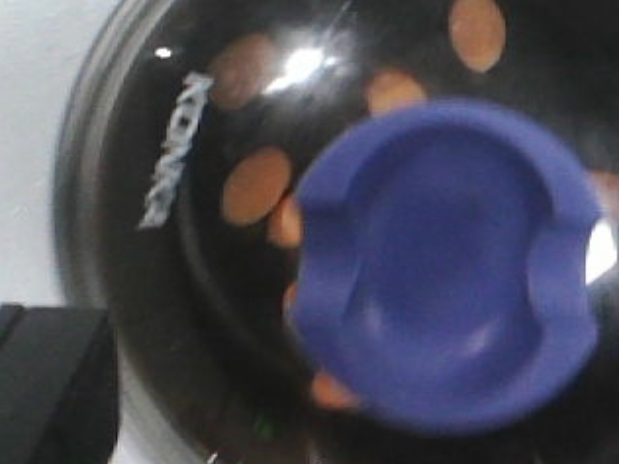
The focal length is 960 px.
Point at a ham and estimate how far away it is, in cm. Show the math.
Position in the image: (478, 28)
Endpoints: (449, 31), (506, 31)
Size in pixels = 506 - 449 = 57 px
Real size ~ 1.8 cm
Depth = focal length * real size / size in pixels = 960 * 1.8 / 57 = 30.3 cm
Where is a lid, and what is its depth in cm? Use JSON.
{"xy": [435, 214], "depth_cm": 17.8}
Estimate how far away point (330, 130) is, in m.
0.304
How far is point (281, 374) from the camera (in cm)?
28.0
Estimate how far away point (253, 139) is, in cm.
30.2
